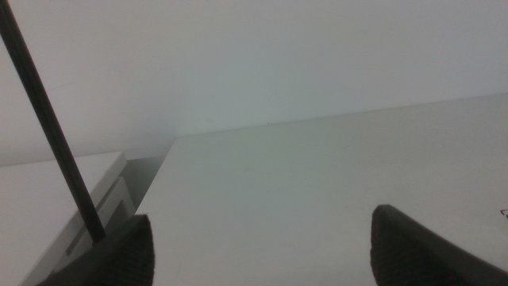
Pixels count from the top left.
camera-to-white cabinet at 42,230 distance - 0.45 m
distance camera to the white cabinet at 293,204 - 0.42 m
